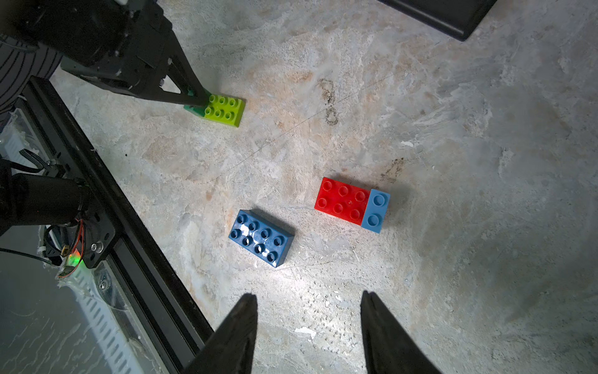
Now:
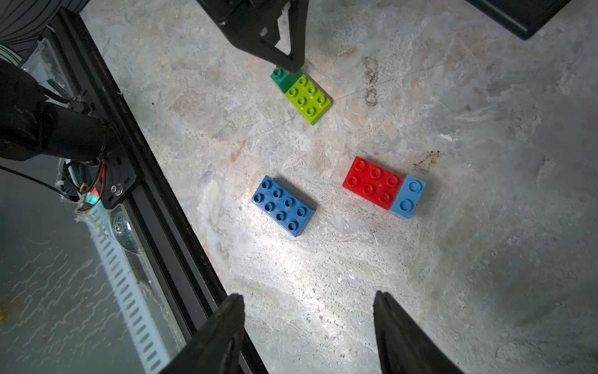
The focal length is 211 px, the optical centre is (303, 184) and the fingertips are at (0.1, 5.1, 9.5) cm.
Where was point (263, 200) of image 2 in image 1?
[240, 235]
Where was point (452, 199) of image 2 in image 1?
[423, 203]
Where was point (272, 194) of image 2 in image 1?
[248, 227]
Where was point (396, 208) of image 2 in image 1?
[366, 224]
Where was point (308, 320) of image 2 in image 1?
[302, 351]
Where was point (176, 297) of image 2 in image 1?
[167, 349]
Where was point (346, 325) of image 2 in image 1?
[340, 350]
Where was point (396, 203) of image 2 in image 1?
[364, 219]
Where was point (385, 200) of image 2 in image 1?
[356, 217]
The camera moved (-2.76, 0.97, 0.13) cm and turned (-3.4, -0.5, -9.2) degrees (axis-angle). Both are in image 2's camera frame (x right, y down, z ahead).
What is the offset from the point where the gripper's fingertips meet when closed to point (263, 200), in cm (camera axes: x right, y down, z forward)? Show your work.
In image 1: (240, 235)
Lens distortion: small
Corrected for the turn = (240, 235) rotated by (3.4, 0.5, 9.2) degrees = (236, 211)
Parallax in x = 236 - 263 = -27 px
Pixels from centre = 236 - 303 = -67 px
Depth = (focal length · move right - pixels from centre · move ahead) / parallax = (211 · (-2.76) - (-67) · 0.13) / (-27) = (-582.36 - (-8.71)) / (-27) = -573.65 / (-27) = 21.2 cm
Right of the camera ≈ -4.0 cm
Down from the camera ≈ 1.4 cm
From the fingertips = (right, down, depth) - fingertips = (-4.0, 1.4, 21.2) - (0.1, 5.1, 9.5) = (-4.1, -3.7, 11.7) cm
If I closed now, would that point be between the fingertips? no
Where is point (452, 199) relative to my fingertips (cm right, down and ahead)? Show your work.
In image 1: (423, 203)
Lens distortion: small
Corrected for the turn = (423, 203) rotated by (3.4, 0.5, 9.2) degrees = (421, 210)
Parallax in x = 421 - 452 = -31 px
Pixels from centre = 421 - 303 = 118 px
Depth = (focal length · move right - pixels from centre · move ahead) / parallax = (211 · (-2.76) - 118 · 0.13) / (-31) = (-582.36 - 15.34) / (-31) = -597.7 / (-31) = 19.3 cm
Right of the camera ≈ 13.6 cm
Down from the camera ≈ 1.2 cm
From the fingertips = (right, down, depth) - fingertips = (13.6, 1.2, 19.3) - (0.1, 5.1, 9.5) = (13.5, -3.9, 9.8) cm
If I closed now, would that point be between the fingertips? no
